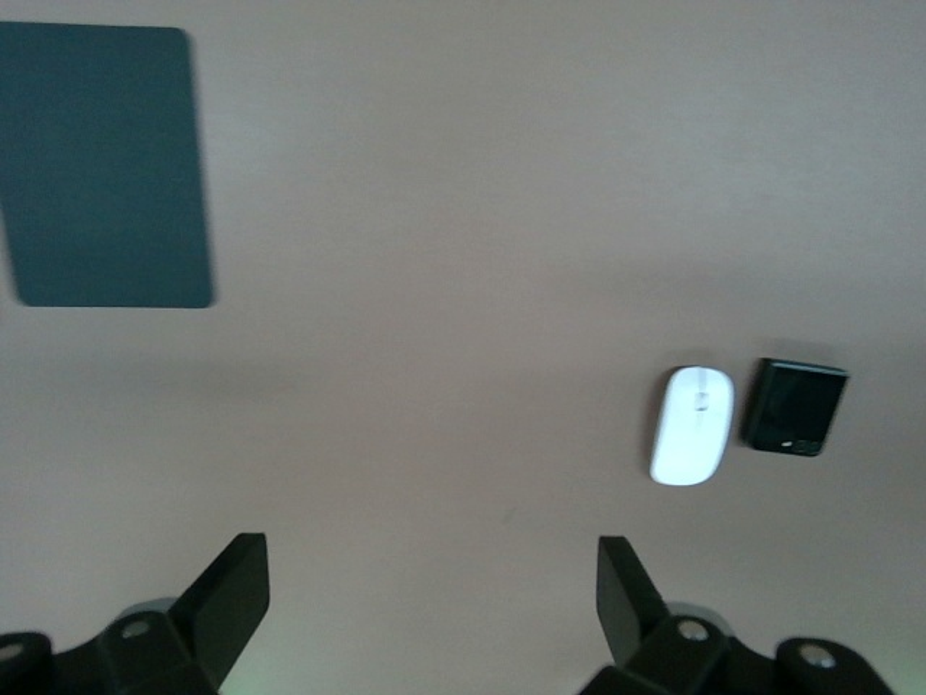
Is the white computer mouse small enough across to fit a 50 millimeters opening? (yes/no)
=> No.
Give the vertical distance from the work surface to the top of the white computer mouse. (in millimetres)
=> 25 millimeters.
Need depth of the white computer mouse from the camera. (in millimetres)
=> 483 millimeters.
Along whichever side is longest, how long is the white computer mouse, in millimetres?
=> 107 millimeters.
